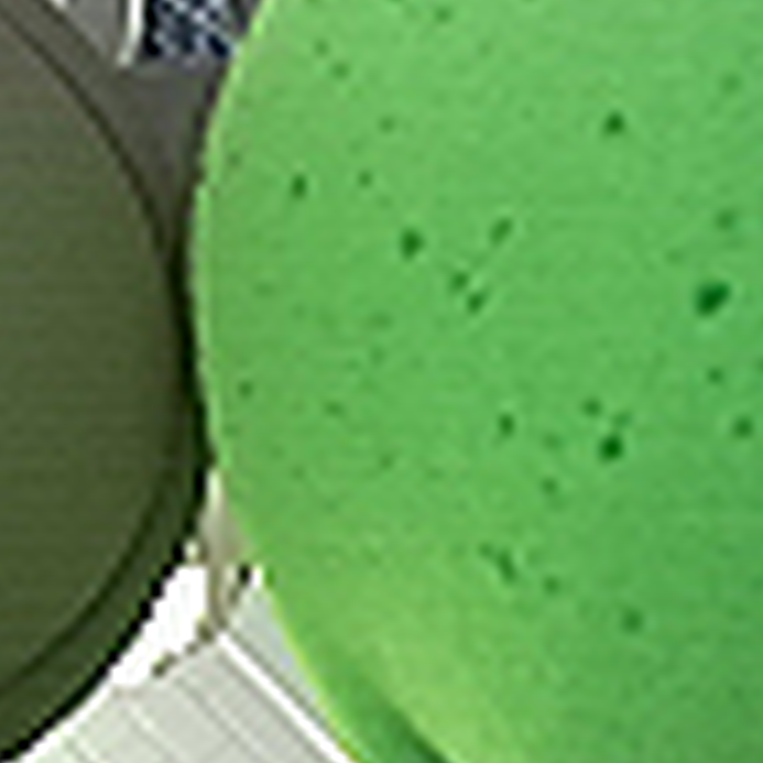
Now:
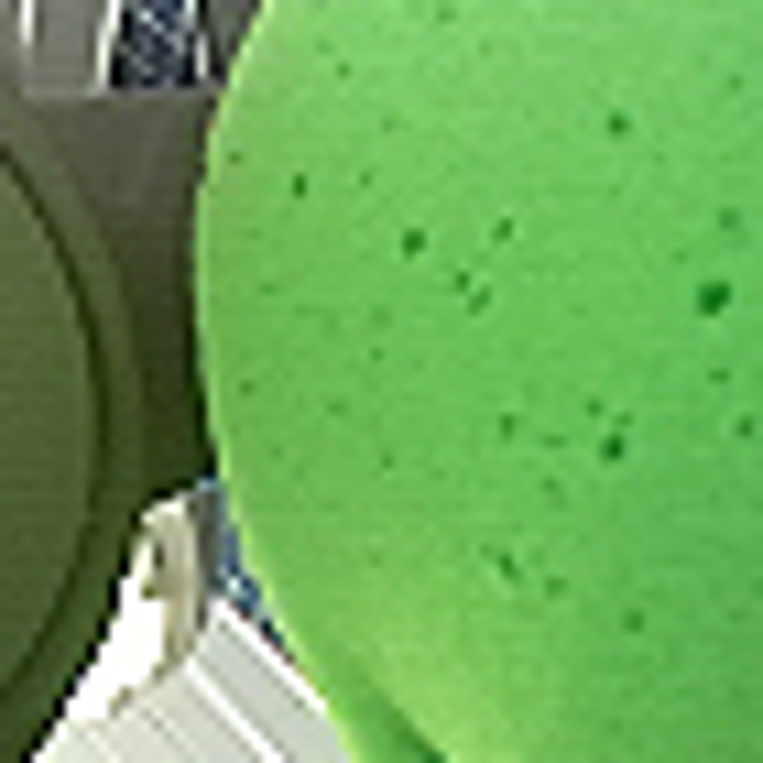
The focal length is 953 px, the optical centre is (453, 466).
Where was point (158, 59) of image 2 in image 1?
[182, 36]
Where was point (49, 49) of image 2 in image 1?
[77, 33]
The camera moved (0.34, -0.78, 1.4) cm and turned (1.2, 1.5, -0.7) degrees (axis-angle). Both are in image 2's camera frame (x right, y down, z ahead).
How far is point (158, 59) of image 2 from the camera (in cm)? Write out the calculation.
In image 1: (182, 36)
Lens distortion: small
Without the rotation = (182, 36) rotated by (-1.2, -1.5, 0.7) degrees = (163, 53)
Shift in y = 53 - 59 = -6 px, too small to triangulate
Depth ≈ 105.5 cm
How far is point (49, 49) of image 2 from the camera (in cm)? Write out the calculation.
In image 1: (77, 33)
Lens distortion: small
Without the rotation = (77, 33) rotated by (-1.2, -1.5, 0.7) degrees = (57, 48)
Shift in x = 57 - 49 = 8 px, too small to triangulate
Depth ≈ 103.5 cm
